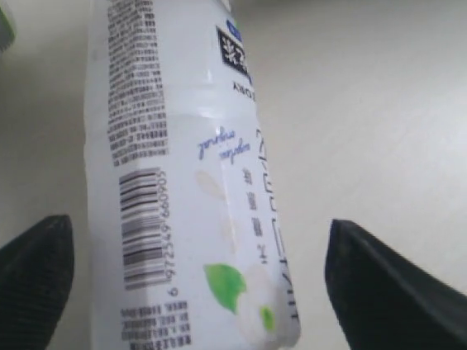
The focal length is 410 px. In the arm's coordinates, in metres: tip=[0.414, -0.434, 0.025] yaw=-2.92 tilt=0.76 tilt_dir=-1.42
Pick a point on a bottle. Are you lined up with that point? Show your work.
Bottle: at (192, 278)
Going straight down, the gripper lands at: (206, 246)
Offset right in the picture ≈ -0.005 m
Offset up in the picture ≈ -0.009 m
Picture right, in the arm's axes = (cos(yaw), sin(yaw)) = (cos(-2.92), sin(-2.92)) = (-0.976, -0.220)
Picture up, in the arm's axes = (-sin(yaw), cos(yaw)) = (0.220, -0.976)
Move = offset right * picture right + offset up * picture up = -0.005 * (-0.976, -0.220) + (-0.009) * (0.220, -0.976) = (0.003, 0.010) m
Target = tip + move = (0.414, -0.434) + (0.003, 0.010) = (0.417, -0.424) m
Length of the move = sqrt(0.003^2 + 0.010^2) = 0.010 m
Lined up (within 0.02 m)? 0.010 < 0.02, so yes
